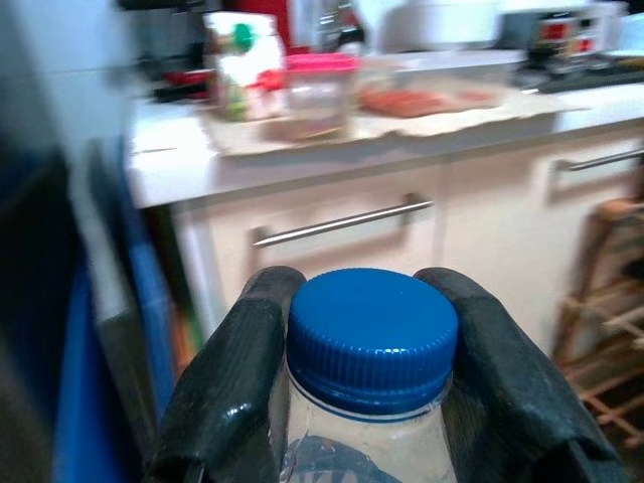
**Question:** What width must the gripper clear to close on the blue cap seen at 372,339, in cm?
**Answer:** 2.8

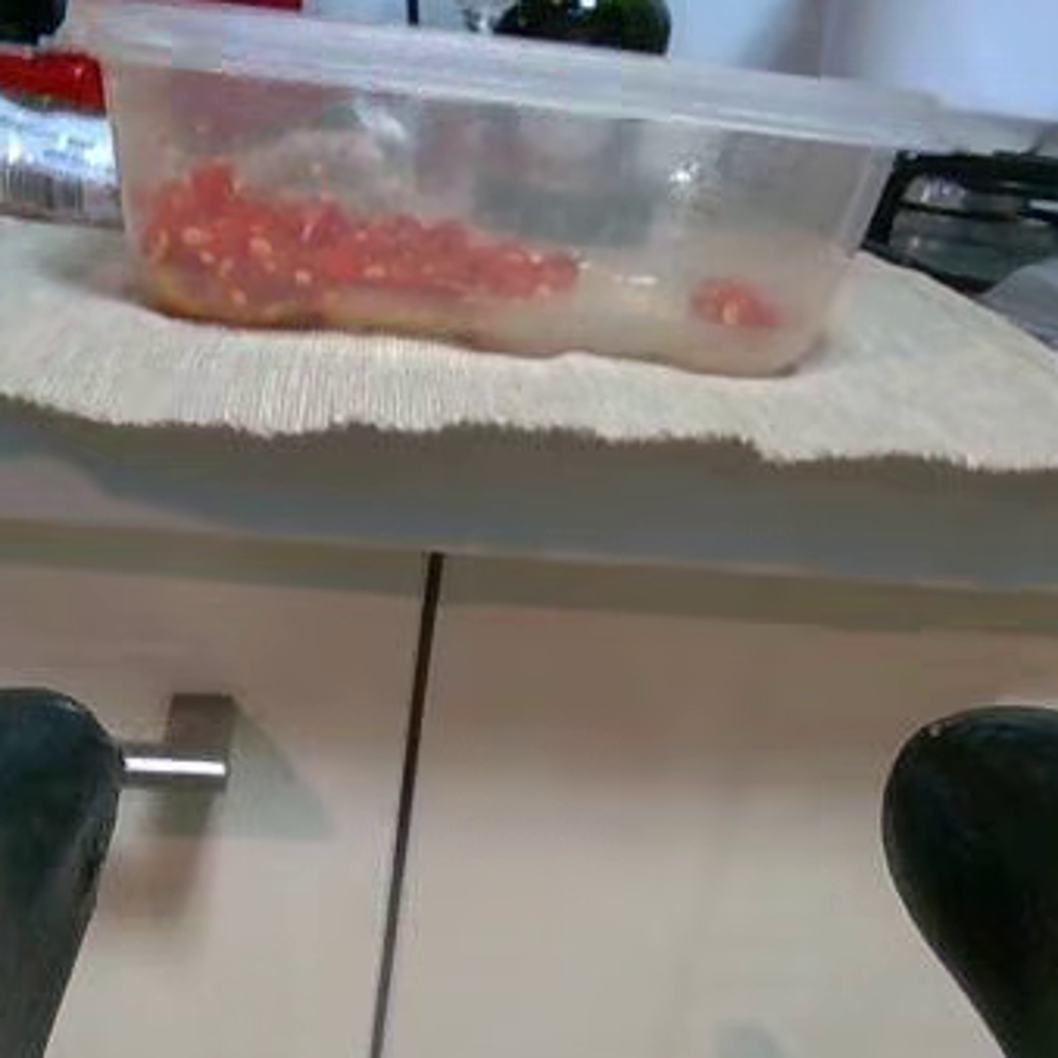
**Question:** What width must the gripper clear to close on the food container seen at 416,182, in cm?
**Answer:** 6.1

